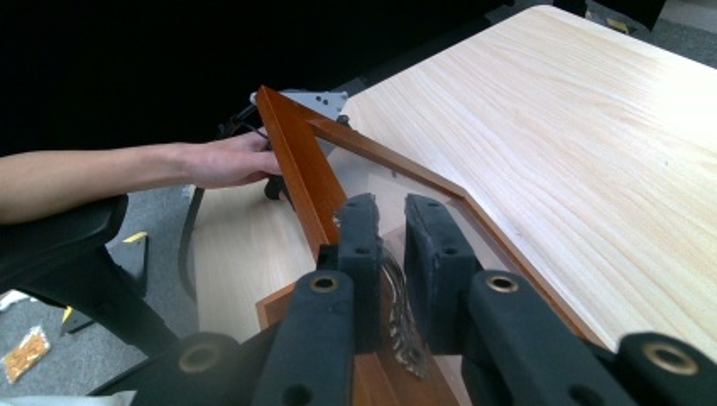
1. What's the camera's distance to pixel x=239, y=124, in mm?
From where the picture was taken, pixel x=239, y=124 is about 385 mm away.
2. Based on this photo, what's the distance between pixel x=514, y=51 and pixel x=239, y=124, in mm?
Pixel x=514, y=51 and pixel x=239, y=124 sit about 384 mm from each other.
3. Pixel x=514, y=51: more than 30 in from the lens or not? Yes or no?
No.
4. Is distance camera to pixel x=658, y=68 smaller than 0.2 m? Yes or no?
No.
